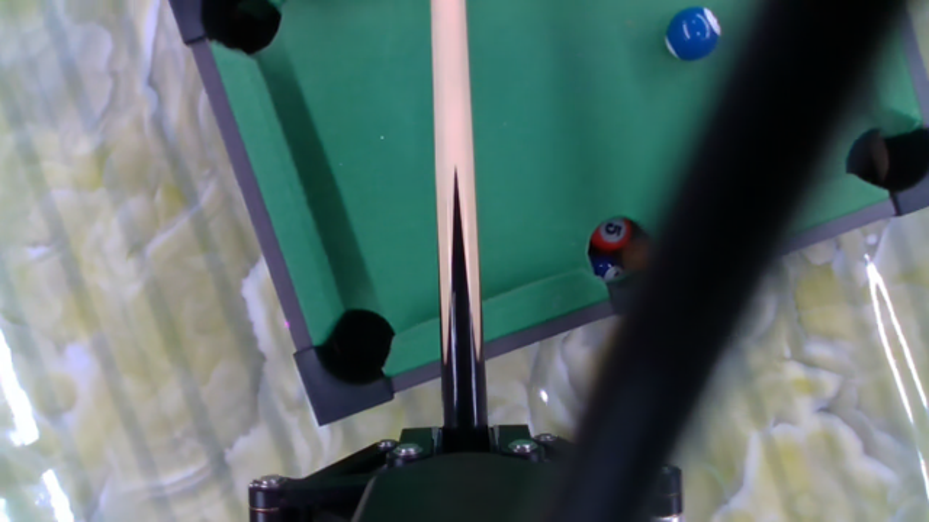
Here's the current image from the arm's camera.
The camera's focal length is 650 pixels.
The black corner pocket @ (353, 353) is approximately 1.2 inches in width.
Between the cue @ (466, 435) and the blue pool ball @ (694, 31), the distance is 9.8 inches.
Of the cue @ (466, 435) and the blue pool ball @ (694, 31), the more distant from the viewpoint is the blue pool ball.
The camera is separated from the black corner pocket @ (353, 353) by 13.2 inches.
